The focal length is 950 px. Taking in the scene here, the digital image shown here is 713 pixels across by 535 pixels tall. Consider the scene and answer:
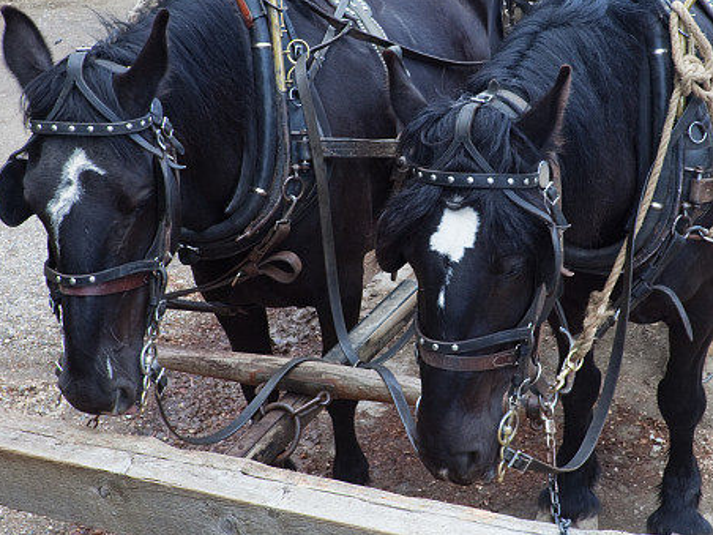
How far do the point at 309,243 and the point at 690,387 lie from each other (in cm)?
125

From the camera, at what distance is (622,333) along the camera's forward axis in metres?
2.47

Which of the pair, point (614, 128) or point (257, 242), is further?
point (257, 242)

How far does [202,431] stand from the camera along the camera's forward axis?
3.86 m

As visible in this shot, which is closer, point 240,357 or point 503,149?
point 503,149

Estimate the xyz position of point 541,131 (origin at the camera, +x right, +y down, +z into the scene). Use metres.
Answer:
(0.38, -0.28, 1.92)

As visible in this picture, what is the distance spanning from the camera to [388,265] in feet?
6.80

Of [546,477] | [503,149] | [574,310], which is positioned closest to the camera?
[503,149]

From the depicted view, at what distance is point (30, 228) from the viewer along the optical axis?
5.47 m

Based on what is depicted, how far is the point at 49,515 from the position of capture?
2.10m

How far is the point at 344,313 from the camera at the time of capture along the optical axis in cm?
308

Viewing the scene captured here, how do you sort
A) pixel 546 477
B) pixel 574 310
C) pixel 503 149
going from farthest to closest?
pixel 546 477
pixel 574 310
pixel 503 149

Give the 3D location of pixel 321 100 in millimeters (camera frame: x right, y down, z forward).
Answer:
(-103, -492, 2783)

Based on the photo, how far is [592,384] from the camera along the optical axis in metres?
2.96

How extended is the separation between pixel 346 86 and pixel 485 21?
4.28ft

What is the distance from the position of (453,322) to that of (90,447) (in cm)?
79

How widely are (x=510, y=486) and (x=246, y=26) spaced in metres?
1.79

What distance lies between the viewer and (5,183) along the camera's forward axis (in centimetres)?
229

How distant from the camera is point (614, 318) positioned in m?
2.42

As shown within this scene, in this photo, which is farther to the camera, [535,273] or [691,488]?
[691,488]

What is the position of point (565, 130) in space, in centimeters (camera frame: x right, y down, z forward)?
(47, -31, 209)

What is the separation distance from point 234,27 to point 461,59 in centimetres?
125

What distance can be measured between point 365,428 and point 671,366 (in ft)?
4.38
